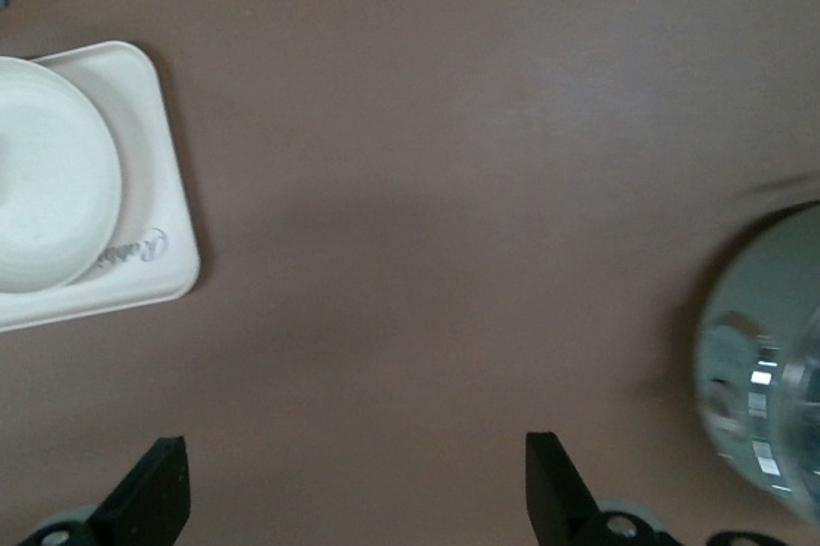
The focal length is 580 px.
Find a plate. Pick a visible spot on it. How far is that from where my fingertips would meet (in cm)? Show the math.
Where the fingertips would meet: pixel (358, 444), depth ≈ 16.4 cm
Plate: pixel (42, 222), depth ≈ 49.4 cm
Ahead = object depth - fingertip depth = 49.4 - 16.4 = 33.0 cm
Right of the fingertips ≈ -29.7 cm
Down from the fingertips ≈ -7.1 cm
Total distance = sqrt(ahead^2 + right^2 + down^2) = sqrt(33.0^2 + (-29.7)^2 + (-7.1)^2) = 45.0 cm
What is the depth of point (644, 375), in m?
0.471
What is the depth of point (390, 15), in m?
0.456
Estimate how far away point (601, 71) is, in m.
0.448
